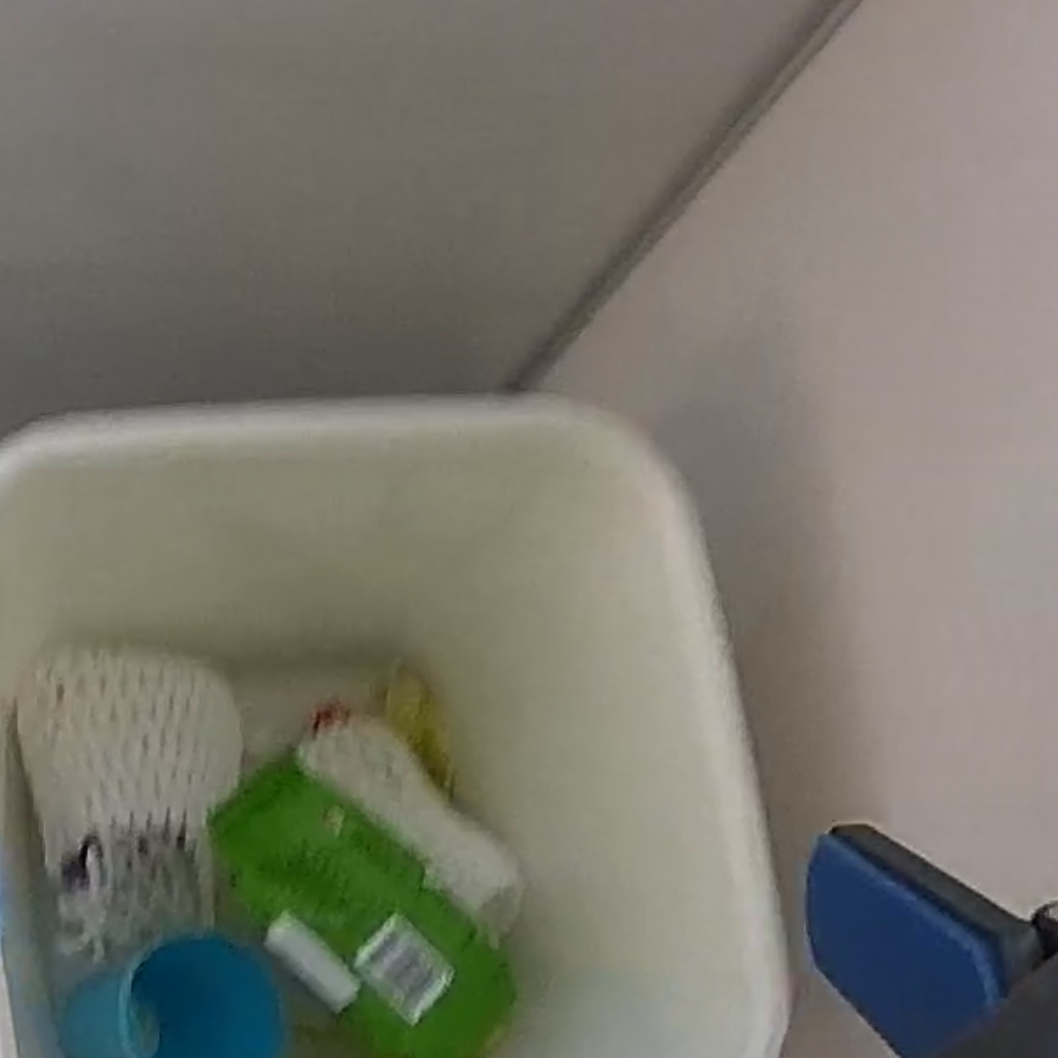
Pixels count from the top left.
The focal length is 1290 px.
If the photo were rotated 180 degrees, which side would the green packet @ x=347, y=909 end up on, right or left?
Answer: Right
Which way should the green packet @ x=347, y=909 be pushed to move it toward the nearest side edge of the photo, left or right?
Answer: Left
